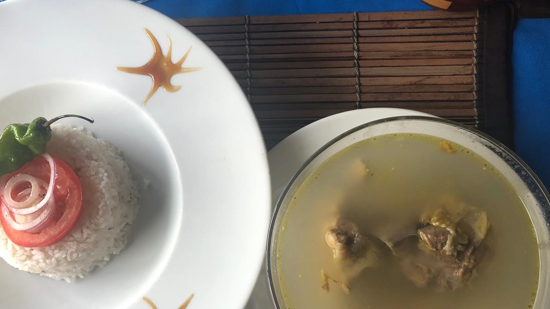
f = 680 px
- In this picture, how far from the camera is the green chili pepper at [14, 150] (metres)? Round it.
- 0.44 m
